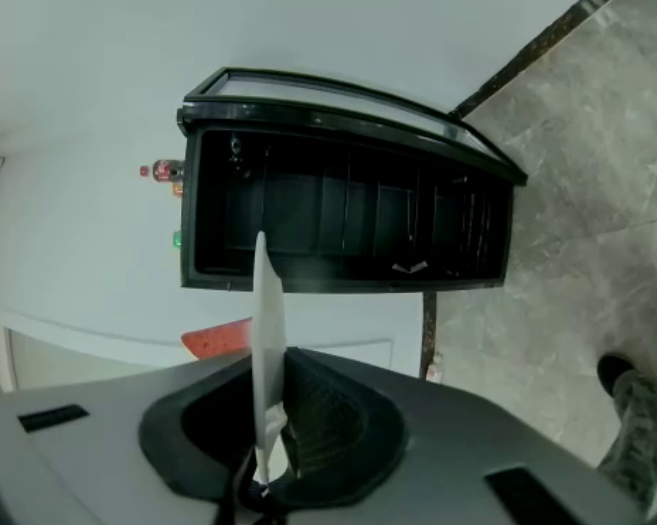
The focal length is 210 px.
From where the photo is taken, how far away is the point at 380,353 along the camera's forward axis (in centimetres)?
99.8

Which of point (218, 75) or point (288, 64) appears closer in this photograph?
point (218, 75)

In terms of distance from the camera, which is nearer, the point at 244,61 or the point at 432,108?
the point at 244,61

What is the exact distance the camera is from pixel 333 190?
0.798 metres

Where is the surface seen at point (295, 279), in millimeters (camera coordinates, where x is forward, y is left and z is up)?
(492, 76, -40)

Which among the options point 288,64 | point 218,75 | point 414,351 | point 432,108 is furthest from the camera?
point 414,351

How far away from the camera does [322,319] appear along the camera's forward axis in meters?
0.904

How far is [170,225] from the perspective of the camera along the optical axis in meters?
0.660

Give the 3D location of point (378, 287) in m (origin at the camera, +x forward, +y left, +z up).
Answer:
(0.566, -0.131, -0.066)

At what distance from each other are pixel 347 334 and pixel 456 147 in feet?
2.621

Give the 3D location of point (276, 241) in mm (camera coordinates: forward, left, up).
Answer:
(767, 188, 78)

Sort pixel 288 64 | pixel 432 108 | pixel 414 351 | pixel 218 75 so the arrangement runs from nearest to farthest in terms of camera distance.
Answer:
pixel 218 75, pixel 288 64, pixel 432 108, pixel 414 351

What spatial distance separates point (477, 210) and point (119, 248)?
4.821 feet

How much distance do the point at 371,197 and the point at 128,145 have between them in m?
1.034

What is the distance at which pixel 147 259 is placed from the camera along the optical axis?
2.106ft

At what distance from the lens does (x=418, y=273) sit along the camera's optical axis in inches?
25.61

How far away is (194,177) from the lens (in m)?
0.383

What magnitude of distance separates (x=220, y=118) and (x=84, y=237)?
83.1 centimetres

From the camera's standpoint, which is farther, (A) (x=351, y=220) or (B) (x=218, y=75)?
(A) (x=351, y=220)

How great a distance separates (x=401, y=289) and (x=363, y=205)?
39.5 cm

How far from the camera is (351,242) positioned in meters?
0.843

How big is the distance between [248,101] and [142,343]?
953 mm

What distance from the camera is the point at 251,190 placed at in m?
0.709
